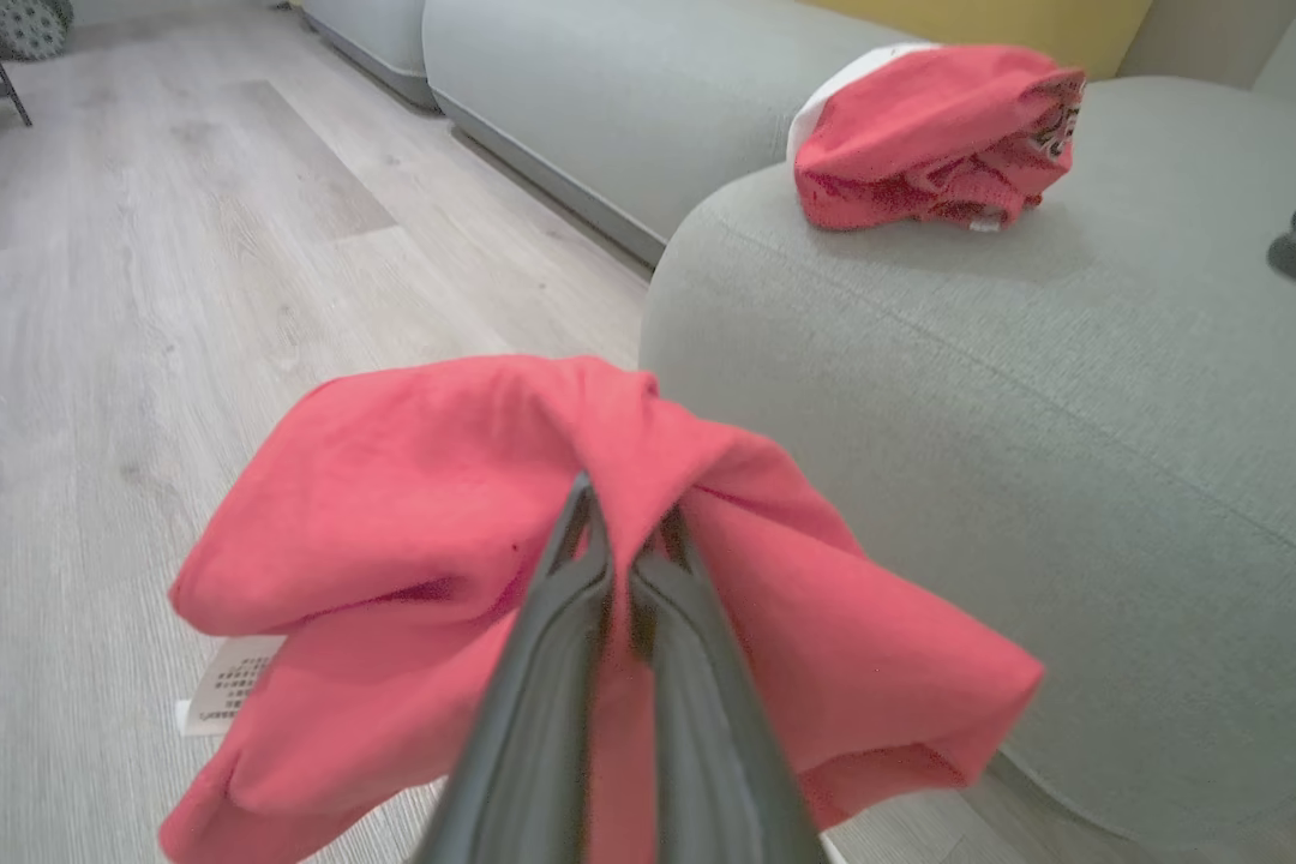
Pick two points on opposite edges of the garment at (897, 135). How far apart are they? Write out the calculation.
Actual size ≈ 17.7 cm
Opposite edges: (791, 135), (1071, 137)
Size in pixels = sqrt((1071 - 791)^2 + (137 - 135)^2) = 280 px
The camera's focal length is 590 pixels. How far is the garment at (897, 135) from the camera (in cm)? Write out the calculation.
Depth = focal length * actual size / size in pixels = 590 * 17.7 / 280 = 37.3 cm
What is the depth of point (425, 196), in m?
1.26
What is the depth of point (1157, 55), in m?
0.98
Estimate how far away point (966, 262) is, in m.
0.40
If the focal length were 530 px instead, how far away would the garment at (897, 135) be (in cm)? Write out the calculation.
Depth = focal length * actual size / size in pixels = 530 * 17.7 / 280 = 33.5 cm
